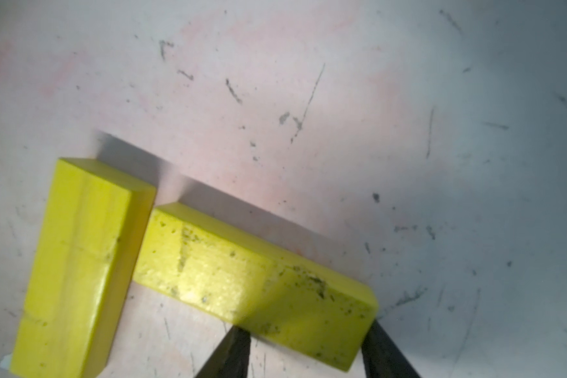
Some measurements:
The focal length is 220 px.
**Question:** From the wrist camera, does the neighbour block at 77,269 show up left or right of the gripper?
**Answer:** left

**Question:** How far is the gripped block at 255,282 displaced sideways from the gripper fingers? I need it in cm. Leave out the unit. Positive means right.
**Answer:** -1.6

